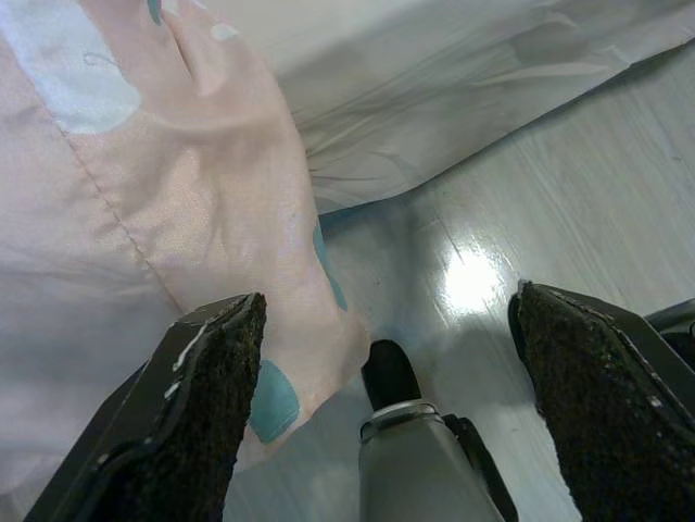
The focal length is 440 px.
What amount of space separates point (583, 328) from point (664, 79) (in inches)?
30.73

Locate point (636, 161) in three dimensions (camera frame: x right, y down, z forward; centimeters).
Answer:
(41.8, -15.1, 64.2)

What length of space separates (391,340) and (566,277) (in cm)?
26.8

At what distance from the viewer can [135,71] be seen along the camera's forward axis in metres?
0.129

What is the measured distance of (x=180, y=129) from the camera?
132mm

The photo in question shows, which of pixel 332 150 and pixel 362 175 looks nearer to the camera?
pixel 332 150

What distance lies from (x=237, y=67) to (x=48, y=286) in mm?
123

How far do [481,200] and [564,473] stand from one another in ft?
1.942

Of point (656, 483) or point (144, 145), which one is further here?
point (144, 145)

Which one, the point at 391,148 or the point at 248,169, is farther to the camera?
the point at 391,148

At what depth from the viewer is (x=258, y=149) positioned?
6.40 inches

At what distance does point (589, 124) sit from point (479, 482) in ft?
2.016

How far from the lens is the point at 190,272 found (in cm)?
13.1

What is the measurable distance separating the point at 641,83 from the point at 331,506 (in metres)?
0.773

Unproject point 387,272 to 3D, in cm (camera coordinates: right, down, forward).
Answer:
(5.1, 1.2, 64.0)

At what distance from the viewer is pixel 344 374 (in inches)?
7.48

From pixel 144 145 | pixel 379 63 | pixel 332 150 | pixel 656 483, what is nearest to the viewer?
pixel 656 483

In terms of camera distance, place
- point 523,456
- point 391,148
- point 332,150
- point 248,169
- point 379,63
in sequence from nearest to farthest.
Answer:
point 248,169
point 379,63
point 332,150
point 391,148
point 523,456

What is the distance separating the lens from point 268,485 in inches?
24.83

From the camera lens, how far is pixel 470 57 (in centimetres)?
30.0

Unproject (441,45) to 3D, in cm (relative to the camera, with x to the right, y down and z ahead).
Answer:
(5.5, -13.5, 27.0)

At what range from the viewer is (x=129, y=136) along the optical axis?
4.71 inches

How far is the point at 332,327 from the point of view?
0.180 metres
